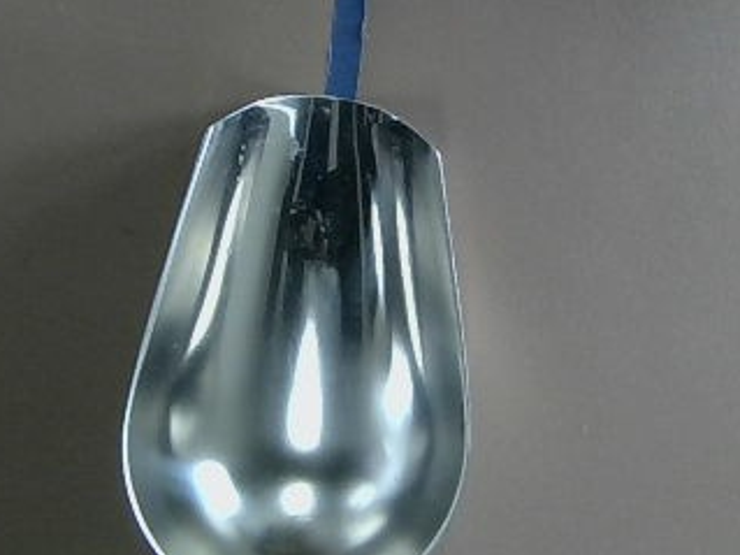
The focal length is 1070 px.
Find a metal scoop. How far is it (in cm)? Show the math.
Location: (295, 430)
Edges: (137, 366), (464, 454)
Apparent span = √((464 − 137)² + (454 − 366)²) = 339 px
Real span ≈ 9.8 cm
Depth = focal length × real span / apparent span = 1070 × 9.8 / 339 = 30.9 cm
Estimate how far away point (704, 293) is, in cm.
34.4
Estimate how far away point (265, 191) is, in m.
0.32
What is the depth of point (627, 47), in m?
0.34
